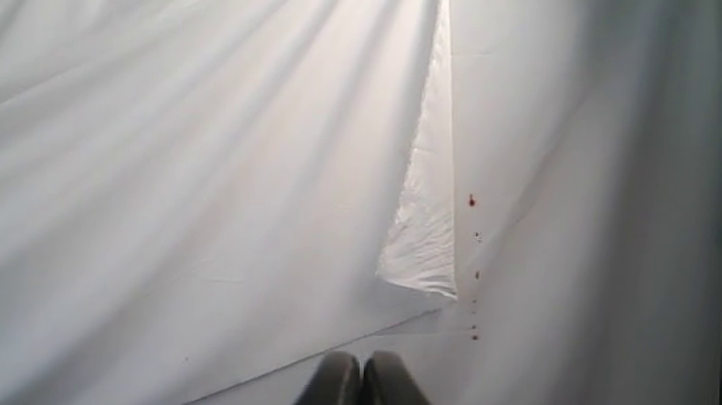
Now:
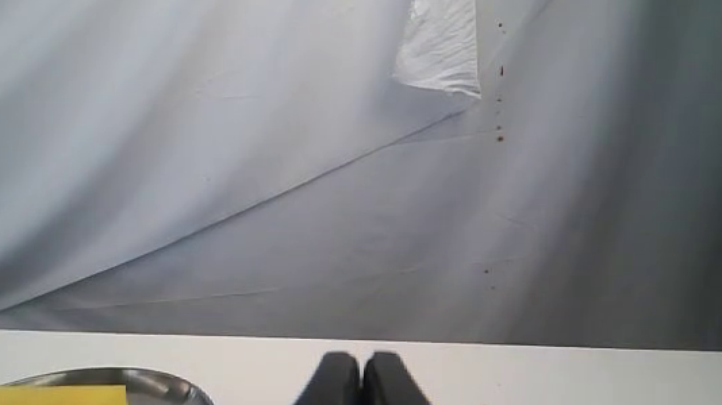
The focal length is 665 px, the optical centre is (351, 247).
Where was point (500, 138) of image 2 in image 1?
[475, 337]
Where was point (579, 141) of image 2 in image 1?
[550, 346]
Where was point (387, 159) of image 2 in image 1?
[365, 351]
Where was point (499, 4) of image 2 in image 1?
[476, 217]
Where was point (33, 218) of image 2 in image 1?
[2, 386]
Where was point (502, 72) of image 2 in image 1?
[478, 276]
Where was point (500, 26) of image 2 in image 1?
[477, 236]
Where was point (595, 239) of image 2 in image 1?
out of view
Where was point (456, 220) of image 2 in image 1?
out of view
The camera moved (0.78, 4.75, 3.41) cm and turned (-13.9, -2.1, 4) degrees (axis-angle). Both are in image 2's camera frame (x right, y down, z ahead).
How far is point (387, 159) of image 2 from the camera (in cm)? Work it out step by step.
In image 1: (365, 351)
Lens distortion: small
Corrected for the turn = (365, 351) rotated by (13.9, 2.1, -4) degrees = (391, 187)
Shift in y = 187 − 159 = 28 px
Pixels from centre = 187 − 247 = -60 px
Depth = (focal length × move down − pixels from centre × move ahead) / shift = (665 × 4.75 − (-60) × 3.41) / 28 = (3158.75 − (-204.6)) / 28 = 3363.35 / 28 = 120.1 cm
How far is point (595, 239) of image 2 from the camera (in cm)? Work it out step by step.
In image 1: out of view, so can't triangulate
Depth by eye ≈ 123.7 cm
